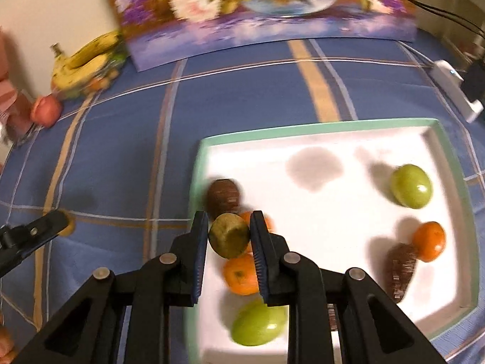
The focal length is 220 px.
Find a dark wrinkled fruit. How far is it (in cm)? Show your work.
Position in the image: (222, 197)
Endpoints: (205, 202), (239, 192)
Span in pixels = sqrt((239 - 205)**2 + (202 - 192)**2) = 35 px
True span ~ 3.2 cm
Depth = focal length * true span / span in pixels = 220 * 3.2 / 35 = 20.1 cm
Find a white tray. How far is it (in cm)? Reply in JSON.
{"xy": [320, 179], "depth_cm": 20.2}
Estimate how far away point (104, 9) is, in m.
0.334
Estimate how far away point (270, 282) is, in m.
0.070
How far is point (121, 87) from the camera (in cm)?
37.6
